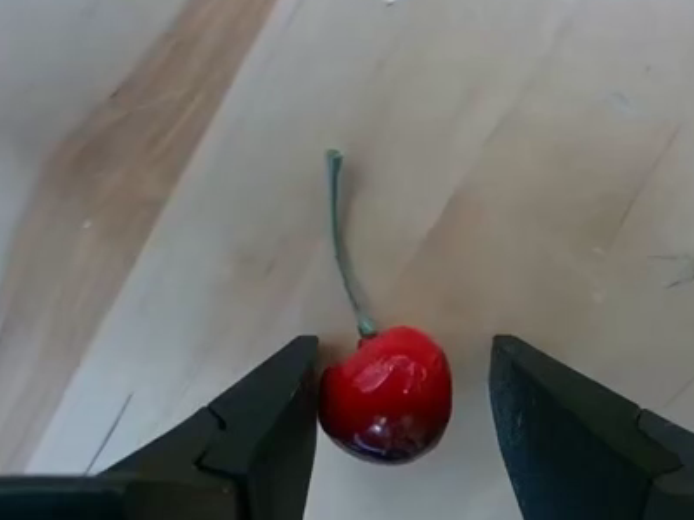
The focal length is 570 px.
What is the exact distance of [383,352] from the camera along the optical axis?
102mm

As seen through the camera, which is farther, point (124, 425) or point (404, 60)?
point (124, 425)

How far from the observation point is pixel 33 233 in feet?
0.369

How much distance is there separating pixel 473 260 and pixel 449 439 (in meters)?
0.039

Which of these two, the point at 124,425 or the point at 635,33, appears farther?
the point at 124,425

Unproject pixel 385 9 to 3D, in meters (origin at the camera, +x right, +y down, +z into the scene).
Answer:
(0.007, -0.043, 0.098)

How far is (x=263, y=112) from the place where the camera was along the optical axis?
0.103 meters

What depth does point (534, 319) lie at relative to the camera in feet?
0.359

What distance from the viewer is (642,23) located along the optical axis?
0.318 ft

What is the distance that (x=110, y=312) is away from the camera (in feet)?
0.377

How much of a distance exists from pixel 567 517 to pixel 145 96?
0.320 ft

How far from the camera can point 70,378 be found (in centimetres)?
11.9

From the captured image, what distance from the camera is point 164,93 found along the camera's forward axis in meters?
0.104

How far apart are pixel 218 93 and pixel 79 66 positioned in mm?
26

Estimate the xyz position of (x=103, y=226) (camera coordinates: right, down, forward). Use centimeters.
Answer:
(-4.8, -0.6, 11.1)

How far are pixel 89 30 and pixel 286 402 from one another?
76mm

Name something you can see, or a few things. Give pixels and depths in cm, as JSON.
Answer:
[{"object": "small red cherry", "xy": [387, 392], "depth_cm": 9.9}]
